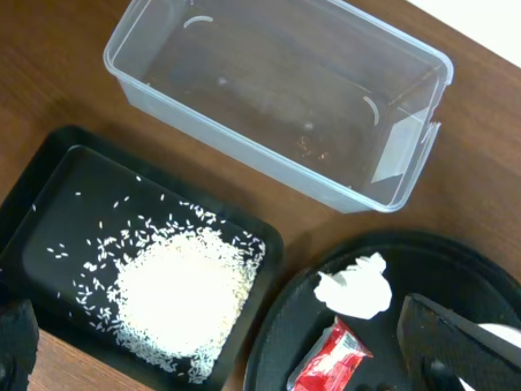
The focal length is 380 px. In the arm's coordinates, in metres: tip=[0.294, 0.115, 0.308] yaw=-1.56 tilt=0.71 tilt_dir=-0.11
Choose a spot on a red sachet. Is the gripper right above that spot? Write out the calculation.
Red sachet: pixel (324, 373)
Where the gripper would land: (191, 287)
Error right in the image ≈ 0.138 m
Error up in the image ≈ -0.084 m
Image right, in the arm's axes = (cos(yaw), sin(yaw)) = (cos(-1.56), sin(-1.56)) = (0.011, -1.000)
Image up, in the arm's axes = (-sin(yaw), cos(yaw)) = (1.000, 0.011)
Move = error right × image right + error up × image up = 0.138 × (0.011, -1.000) + (-0.084) × (1.000, 0.011) = (-0.082, -0.139) m
Goal = tip + move = (0.294, 0.115) + (-0.082, -0.139) = (0.212, -0.024) m
Distance to move = √((-0.082)² + (-0.139)²) = 0.161 m
Lined up (within 0.02 m)? 0.161 ≥ 0.02, so no
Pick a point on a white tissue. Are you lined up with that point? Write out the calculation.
White tissue: pixel (354, 292)
Where the gripper would land: (191, 287)
Error right in the image ≈ 0.164 m
Error up in the image ≈ -0.003 m
Image right, in the arm's axes = (cos(yaw), sin(yaw)) = (cos(-1.56), sin(-1.56)) = (0.011, -1.000)
Image up, in the arm's axes = (-sin(yaw), cos(yaw)) = (1.000, 0.011)
Move = error right × image right + error up × image up = 0.164 × (0.011, -1.000) + (-0.003) × (1.000, 0.011) = (-0.001, -0.164) m
Goal = tip + move = (0.294, 0.115) + (-0.001, -0.164) = (0.293, -0.049) m
Distance to move = √((-0.001)² + (-0.164)²) = 0.164 m
Lined up (within 0.02 m)? 0.164 ≥ 0.02, so no
